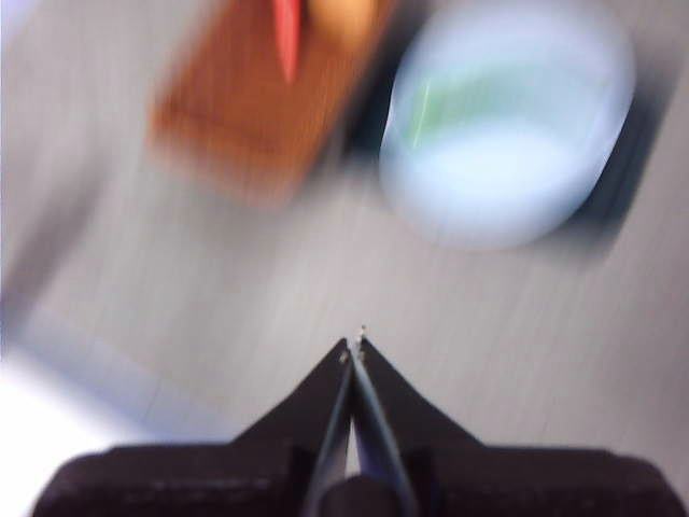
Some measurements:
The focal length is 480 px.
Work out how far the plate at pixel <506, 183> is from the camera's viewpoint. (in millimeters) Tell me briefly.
442mm or so.

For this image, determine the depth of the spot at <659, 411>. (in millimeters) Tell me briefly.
The spot at <659, 411> sits about 355mm away.

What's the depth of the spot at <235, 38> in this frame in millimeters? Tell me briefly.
About 541mm from the camera.

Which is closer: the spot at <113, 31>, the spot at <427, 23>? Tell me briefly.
The spot at <427, 23>, I think.

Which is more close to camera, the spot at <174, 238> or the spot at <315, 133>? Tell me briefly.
That's the spot at <315, 133>.

